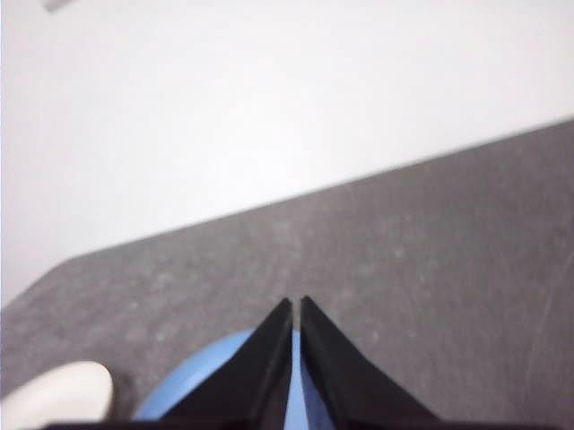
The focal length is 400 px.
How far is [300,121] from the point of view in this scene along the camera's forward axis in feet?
2.404

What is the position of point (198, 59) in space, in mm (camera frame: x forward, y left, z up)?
(712, 167, 271)

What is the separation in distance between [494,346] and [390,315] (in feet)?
0.334

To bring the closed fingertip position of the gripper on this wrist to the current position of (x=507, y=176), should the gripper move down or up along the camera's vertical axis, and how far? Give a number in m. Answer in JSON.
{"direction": "up", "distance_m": 0.083}

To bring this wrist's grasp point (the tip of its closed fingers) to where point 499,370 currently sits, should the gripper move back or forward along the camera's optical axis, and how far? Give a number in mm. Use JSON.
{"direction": "forward", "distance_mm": 191}

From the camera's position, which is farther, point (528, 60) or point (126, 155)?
point (126, 155)

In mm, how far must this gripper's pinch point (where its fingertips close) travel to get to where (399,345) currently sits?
282

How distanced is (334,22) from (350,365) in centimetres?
65.8

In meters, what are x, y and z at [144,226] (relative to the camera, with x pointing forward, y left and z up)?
(0.912, 0.336, -0.028)

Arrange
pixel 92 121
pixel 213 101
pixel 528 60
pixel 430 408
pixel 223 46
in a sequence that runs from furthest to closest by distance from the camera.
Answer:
pixel 92 121
pixel 213 101
pixel 223 46
pixel 528 60
pixel 430 408

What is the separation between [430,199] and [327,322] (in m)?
0.528

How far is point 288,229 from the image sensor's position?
26.84 inches

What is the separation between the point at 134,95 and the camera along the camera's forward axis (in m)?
0.767

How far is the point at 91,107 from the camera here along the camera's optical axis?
0.794 m

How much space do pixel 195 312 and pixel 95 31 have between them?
21.03 inches

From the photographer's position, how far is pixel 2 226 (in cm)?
98.8

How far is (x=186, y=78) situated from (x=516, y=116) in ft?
1.865

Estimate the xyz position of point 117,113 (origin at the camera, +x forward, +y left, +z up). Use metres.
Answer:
(0.791, 0.345, 0.196)

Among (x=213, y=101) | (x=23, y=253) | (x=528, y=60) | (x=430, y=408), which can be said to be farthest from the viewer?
(x=23, y=253)

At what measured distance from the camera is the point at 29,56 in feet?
2.514

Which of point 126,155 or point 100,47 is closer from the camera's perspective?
point 100,47

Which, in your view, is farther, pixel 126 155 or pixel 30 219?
pixel 30 219

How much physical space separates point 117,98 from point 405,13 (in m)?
0.539

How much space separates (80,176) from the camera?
0.877 m

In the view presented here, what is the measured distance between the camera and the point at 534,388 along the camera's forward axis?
0.957ft

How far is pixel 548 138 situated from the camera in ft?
2.044

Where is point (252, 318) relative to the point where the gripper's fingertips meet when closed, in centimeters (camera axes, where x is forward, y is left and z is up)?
(37.1, 5.2, -9.8)
